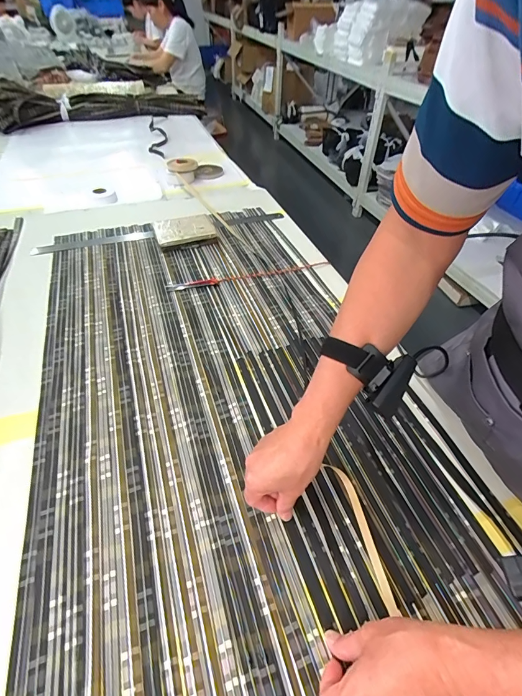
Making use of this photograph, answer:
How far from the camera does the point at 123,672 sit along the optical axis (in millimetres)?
334

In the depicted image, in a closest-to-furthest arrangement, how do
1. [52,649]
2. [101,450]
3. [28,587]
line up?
1. [52,649]
2. [28,587]
3. [101,450]

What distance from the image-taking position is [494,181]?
268 mm

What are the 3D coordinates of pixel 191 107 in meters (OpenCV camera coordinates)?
(-0.388, -1.338, 2.008)

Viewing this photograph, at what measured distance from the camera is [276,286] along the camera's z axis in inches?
30.35

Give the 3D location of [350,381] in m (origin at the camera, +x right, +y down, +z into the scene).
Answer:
(0.091, 0.035, 0.370)

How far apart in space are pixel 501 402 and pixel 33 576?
519 millimetres

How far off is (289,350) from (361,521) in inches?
11.68

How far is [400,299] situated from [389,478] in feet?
0.815

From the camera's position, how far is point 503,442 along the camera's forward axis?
0.376m

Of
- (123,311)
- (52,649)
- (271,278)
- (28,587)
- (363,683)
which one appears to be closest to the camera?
(363,683)

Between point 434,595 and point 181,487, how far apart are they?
30.5cm

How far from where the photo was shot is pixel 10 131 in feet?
4.783

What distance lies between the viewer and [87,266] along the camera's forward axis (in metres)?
0.793

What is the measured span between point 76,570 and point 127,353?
32.5 cm

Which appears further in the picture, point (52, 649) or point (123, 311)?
point (123, 311)

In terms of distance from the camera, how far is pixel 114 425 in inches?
20.44

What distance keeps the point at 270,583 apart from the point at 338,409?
20.1 cm

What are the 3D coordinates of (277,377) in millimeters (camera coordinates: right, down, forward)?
(27, 49, 594)

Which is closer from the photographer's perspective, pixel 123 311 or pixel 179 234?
pixel 123 311

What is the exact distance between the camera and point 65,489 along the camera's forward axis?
0.453 metres

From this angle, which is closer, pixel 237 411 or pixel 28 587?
pixel 28 587

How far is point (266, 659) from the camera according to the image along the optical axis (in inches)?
13.50
